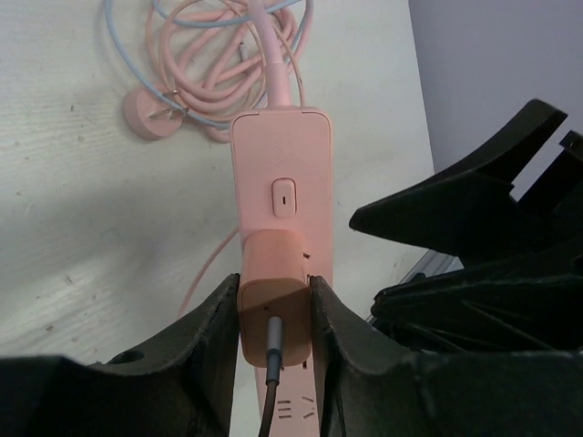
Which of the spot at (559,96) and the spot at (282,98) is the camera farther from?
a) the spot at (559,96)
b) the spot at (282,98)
a
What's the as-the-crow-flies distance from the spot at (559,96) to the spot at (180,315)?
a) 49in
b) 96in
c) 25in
c
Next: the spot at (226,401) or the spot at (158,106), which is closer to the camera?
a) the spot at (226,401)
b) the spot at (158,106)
a
